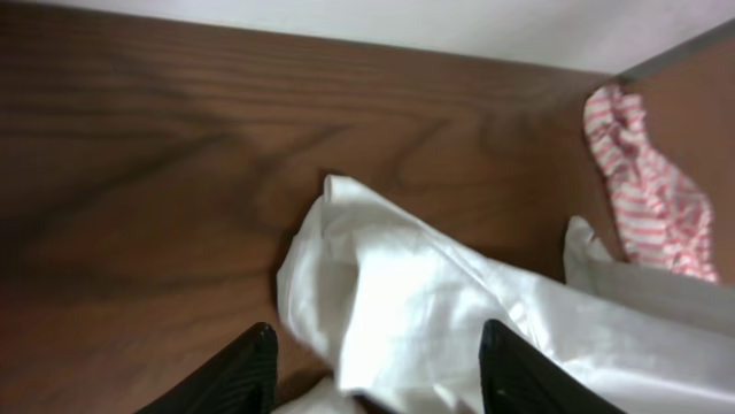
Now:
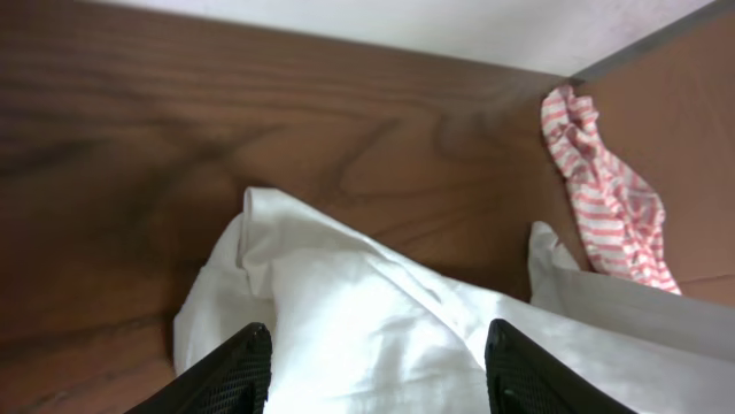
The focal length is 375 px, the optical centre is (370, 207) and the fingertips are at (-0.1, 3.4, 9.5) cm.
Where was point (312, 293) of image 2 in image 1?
[382, 257]
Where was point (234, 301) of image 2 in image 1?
[321, 263]
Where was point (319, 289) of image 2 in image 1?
[387, 254]
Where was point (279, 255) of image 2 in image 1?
[355, 229]
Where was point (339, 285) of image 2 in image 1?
[402, 252]
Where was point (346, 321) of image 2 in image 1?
[408, 281]
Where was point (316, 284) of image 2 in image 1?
[385, 250]
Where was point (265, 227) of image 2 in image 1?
[341, 207]
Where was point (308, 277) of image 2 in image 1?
[379, 245]
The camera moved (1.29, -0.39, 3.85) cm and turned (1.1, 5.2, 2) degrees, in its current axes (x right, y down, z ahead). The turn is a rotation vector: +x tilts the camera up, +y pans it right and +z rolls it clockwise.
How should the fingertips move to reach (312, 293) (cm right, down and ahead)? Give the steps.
Same point in image 1: (382, 257)
Lens distortion: small
With the camera's turn undone = (382, 257) rotated by (-1.1, -5.2, -2) degrees = (350, 265)
Disparity in x = 350 - 312 = 38 px
Pixels from centre = 350 - 370 = -20 px
Depth = (focal length · move right - pixels from centre · move ahead) / disparity = (375 · 1.29 - (-20) · 3.85) / 38 = (483.75 - (-77)) / 38 = 560.75 / 38 = 14.8 cm
Right of the camera = (x - centre x) · depth / focal length = (312 - 370) · 14.8 / 375 = -2.3 cm
Down from the camera = (y - centre y) · depth / focal length = (293 - 207) · 14.8 / 375 = 3.4 cm
From the fingertips = (right, down, depth) - fingertips = (-2.3, 3.4, 14.8) - (-0.1, 3.4, 9.5) = (-2.2, 0.0, 5.3) cm
Would the fingertips close on that exact spot? no
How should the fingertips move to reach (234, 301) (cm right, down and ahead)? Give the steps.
Same point in image 1: (321, 263)
Lens distortion: small
With the camera's turn undone = (321, 263) rotated by (-1.1, -5.2, -2) degrees = (288, 274)
Disparity in x = 288 - 234 = 54 px
Pixels from centre = 288 - 370 = -82 px
Depth = (focal length · move right - pixels from centre · move ahead) / disparity = (375 · 1.29 - (-82) · 3.85) / 54 = (483.75 - (-315.7)) / 54 = 799.45 / 54 = 14.8 cm
Right of the camera = (x - centre x) · depth / focal length = (234 - 370) · 14.8 / 375 = -5.4 cm
Down from the camera = (y - centre y) · depth / focal length = (301 - 207) · 14.8 / 375 = 3.7 cm
From the fingertips = (right, down, depth) - fingertips = (-5.4, 3.7, 14.8) - (-0.1, 3.4, 9.5) = (-5.3, 0.3, 5.3) cm
Would the fingertips close on that exact spot? no
